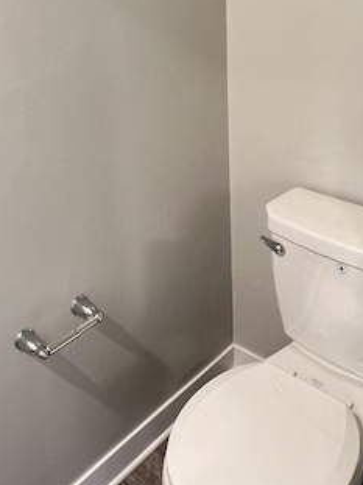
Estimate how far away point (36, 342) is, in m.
1.364
